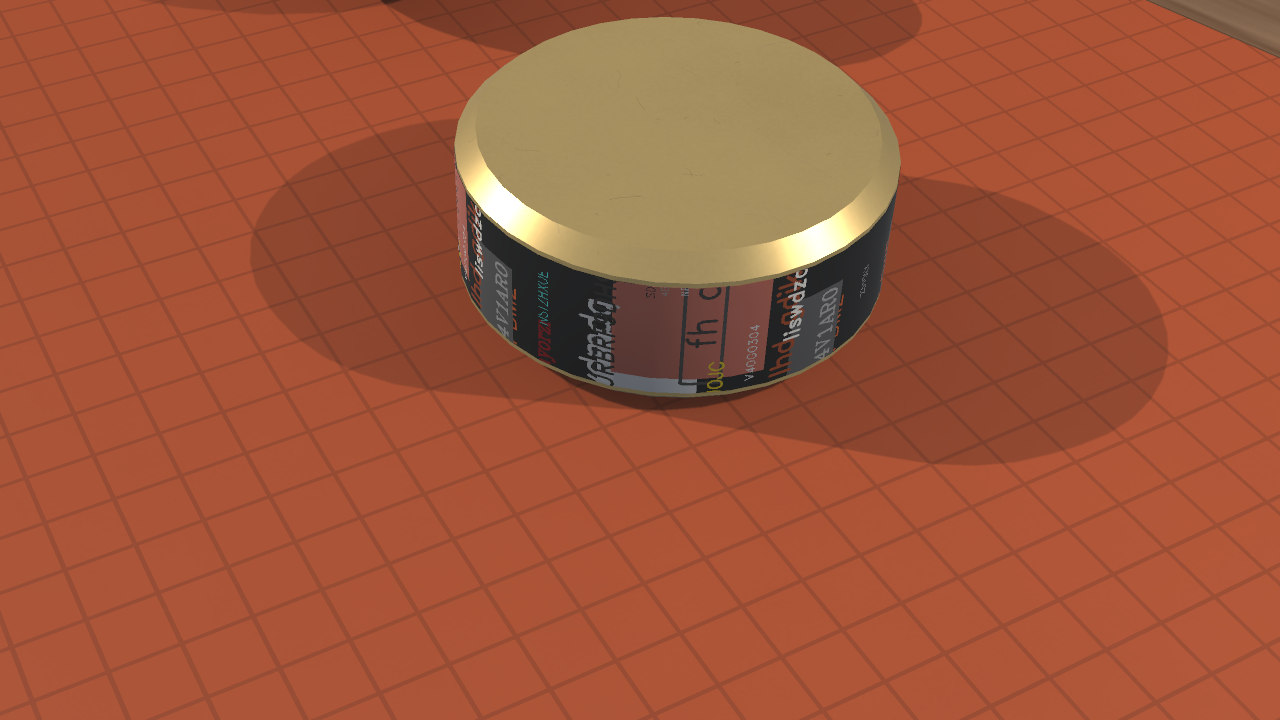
Q1. If you measured straight from the can at 674,205 to the surface at 938,288 with a ruler, what would you get in cm? Roughly is fine. Tell me briefly.
A1. Estimated: 7cm.

Q2. how much deeper in the frame is the surface at 715,11 than the surface at 585,367
Use cm. Roughly is fine. Tell me briefly.
A2. Close to 11cm.

Q3. Is the surface at 938,288 further away from the camera than the surface at 590,507? True or false?
A3. True.

Q4. 20cm: is the can at 674,205 farther than that from the camera? True or false?
A4. True.

Q5. i need the depth for the surface at 1056,638
Use cm. Roughly is fine. Tell me briefly.
A5. Roughly 29cm.

Q6. Estimate the camera's range to the surface at 482,259. Use cm. Roughly is fine. Tell me briefly.
A6. Maybe 32cm.

Q7. What is the distance between the camera and the surface at 170,620 in cm? Roughly is fine. Answer in a sentence.
A7. I'd say 28cm.

Q8. What is the true 3D distance from the surface at 585,367 to the surface at 170,620 in cm? Roughly is fine. Answer in a sentence.
A8. My estimate is 9cm.

